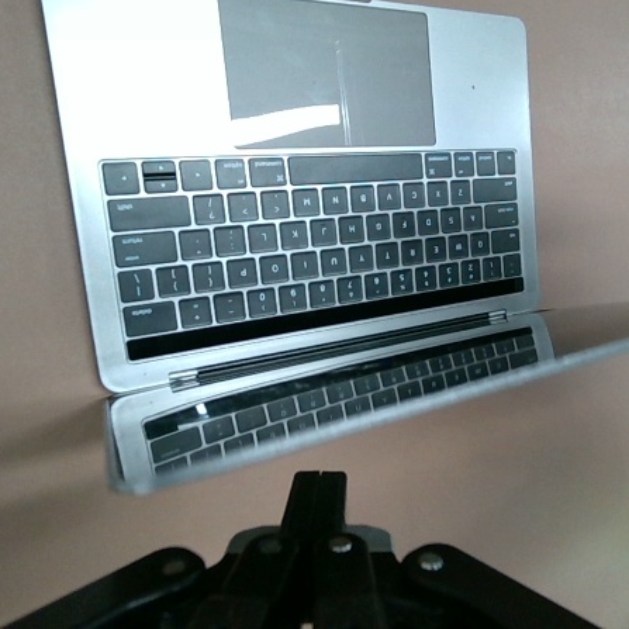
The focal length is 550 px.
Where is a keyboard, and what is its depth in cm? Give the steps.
Pixel: (261, 248)
Opposite edges: (307, 155), (330, 322)
Span in the image = sqrt((330 - 307)^2 + (322 - 155)^2) = 169 px
Real span ≈ 10.2 cm
Depth = focal length * real span / span in the image = 550 * 10.2 / 169 = 33.2 cm
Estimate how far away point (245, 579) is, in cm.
10.4
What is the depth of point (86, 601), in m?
0.099
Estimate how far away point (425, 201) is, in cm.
36.2
